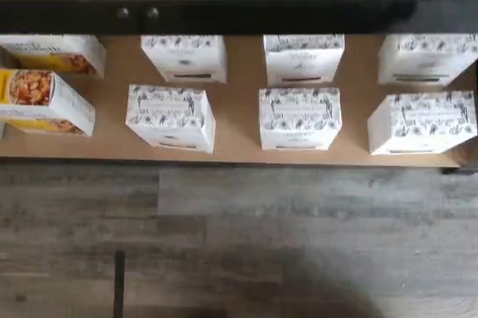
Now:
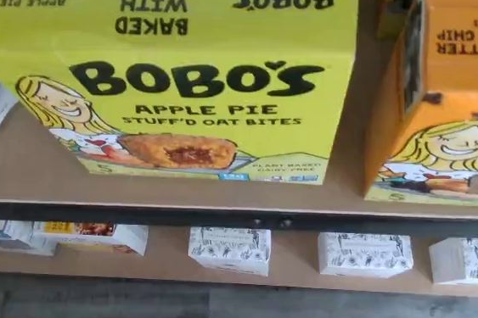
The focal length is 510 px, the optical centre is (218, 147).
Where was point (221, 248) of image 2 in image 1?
[157, 116]
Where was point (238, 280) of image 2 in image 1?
[184, 157]
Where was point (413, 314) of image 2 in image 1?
[352, 186]
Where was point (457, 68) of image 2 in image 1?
out of view
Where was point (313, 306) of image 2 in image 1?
[258, 182]
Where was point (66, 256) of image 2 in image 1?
[13, 137]
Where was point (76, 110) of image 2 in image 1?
out of view
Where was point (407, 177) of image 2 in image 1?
out of view
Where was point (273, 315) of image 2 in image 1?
[220, 192]
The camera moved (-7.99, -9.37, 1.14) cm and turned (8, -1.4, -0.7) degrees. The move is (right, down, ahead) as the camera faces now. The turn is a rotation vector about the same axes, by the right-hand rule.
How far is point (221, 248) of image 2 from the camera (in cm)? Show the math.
Match in image 1: (157, 116)
Lens distortion: small
Corrected for the turn = (157, 116) rotated by (-8, 1.4, 0.7) degrees = (170, 187)
Shift in y = 187 - 248 = -61 px
Pixels from centre = 187 - 147 = 40 px
Depth = (focal length * move down - pixels from centre * move ahead) / shift = (510 * (-9.37) - 40 * 1.14) / (-61) = (-4778.7 - 45.6) / (-61) = -4824.3 / (-61) = 79.1 cm
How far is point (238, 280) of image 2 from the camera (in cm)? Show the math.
Match in image 1: (184, 157)
Lens distortion: small
Corrected for the turn = (184, 157) rotated by (-8, 1.4, 0.7) degrees = (196, 228)
Shift in y = 228 - 280 = -52 px
Pixels from centre = 228 - 147 = 81 px
Depth = (focal length * move down - pixels from centre * move ahead) / shift = (510 * (-9.37) - 81 * 1.14) / (-52) = (-4778.7 - 92.34) / (-52) = -4871.04 / (-52) = 93.7 cm
